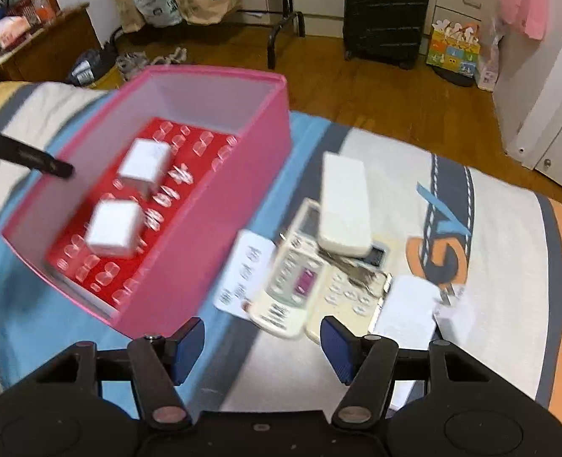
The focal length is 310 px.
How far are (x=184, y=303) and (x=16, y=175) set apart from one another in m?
0.490

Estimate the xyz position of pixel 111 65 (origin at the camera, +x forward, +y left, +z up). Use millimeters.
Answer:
(955, 630, 642)

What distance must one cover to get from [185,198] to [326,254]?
6.50 inches

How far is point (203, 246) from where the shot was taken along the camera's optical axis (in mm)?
254

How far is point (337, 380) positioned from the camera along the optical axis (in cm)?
24.3

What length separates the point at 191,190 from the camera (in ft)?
1.129

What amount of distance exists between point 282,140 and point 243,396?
10.61 inches

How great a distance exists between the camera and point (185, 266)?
0.237 meters

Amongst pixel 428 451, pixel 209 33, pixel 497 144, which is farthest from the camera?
pixel 209 33

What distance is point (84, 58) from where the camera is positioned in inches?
35.36

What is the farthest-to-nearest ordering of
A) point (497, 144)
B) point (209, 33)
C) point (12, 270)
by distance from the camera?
point (209, 33) > point (497, 144) > point (12, 270)

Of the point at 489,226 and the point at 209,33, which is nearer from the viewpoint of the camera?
the point at 489,226

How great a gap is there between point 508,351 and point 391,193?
224mm

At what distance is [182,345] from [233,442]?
0.058 metres

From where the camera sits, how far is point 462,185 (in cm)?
36.4

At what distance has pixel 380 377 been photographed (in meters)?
0.069

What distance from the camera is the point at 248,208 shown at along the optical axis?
1.053 feet

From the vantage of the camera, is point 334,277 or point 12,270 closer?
point 334,277

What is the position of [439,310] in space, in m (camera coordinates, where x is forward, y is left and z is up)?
(0.250, -0.144, -0.071)

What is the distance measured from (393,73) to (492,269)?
1276 millimetres

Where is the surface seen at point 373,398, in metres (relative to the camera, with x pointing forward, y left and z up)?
(0.060, -0.021, -0.037)

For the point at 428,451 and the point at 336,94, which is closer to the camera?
the point at 428,451

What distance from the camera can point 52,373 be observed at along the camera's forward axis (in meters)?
0.062
